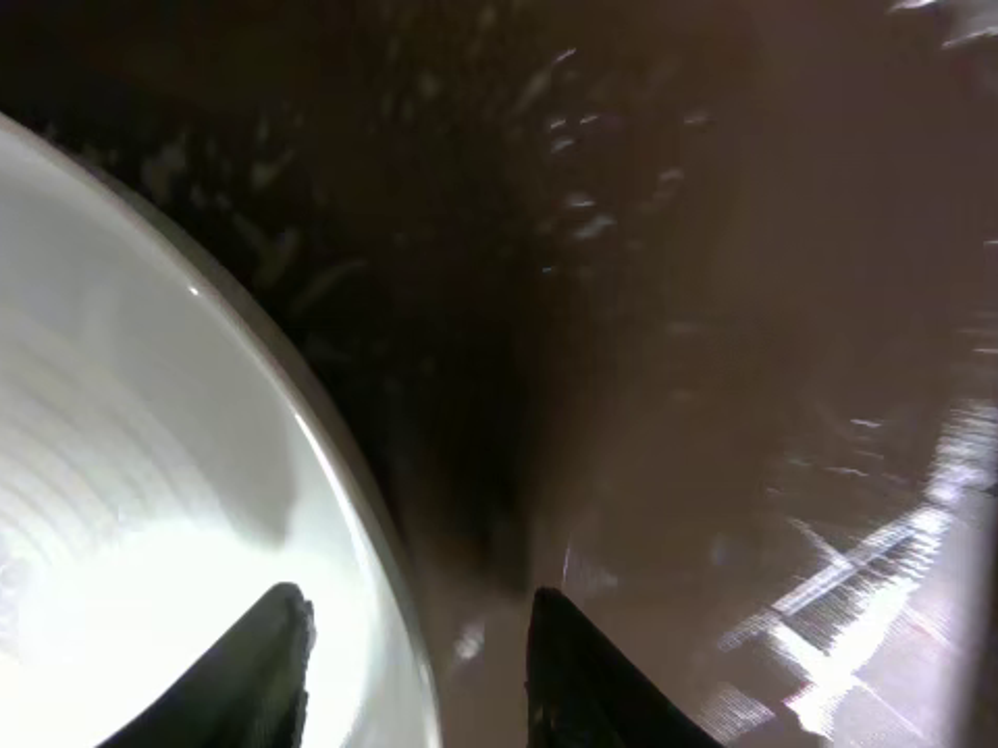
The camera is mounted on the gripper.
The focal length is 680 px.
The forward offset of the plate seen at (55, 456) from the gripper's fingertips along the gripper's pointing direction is 0.028 meters.
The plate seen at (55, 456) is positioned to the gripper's left.
